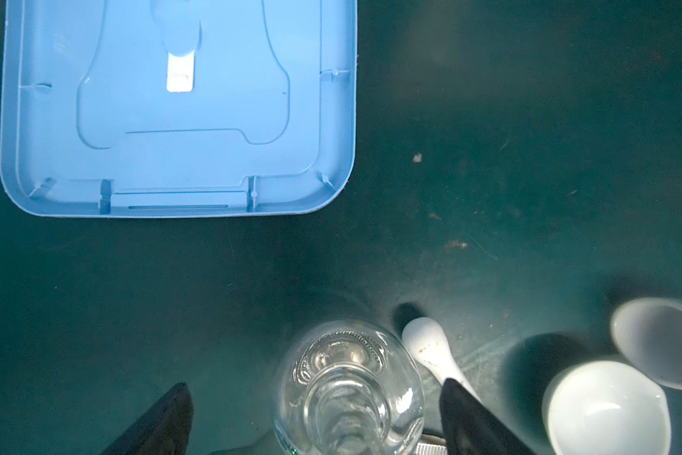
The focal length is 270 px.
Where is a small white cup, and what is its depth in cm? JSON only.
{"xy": [606, 413], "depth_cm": 15.5}
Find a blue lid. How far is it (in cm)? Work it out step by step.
Location: (179, 78)
Edge pixels: (2, 92), (355, 92)
Apparent size = 355 - 2 = 353 px
True size: about 24.6 cm
Distance from the camera = focal length * true size / apparent size = 270 * 24.6 / 353 = 18.8 cm
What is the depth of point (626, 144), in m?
0.173
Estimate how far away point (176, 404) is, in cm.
8.4
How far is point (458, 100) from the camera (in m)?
0.182
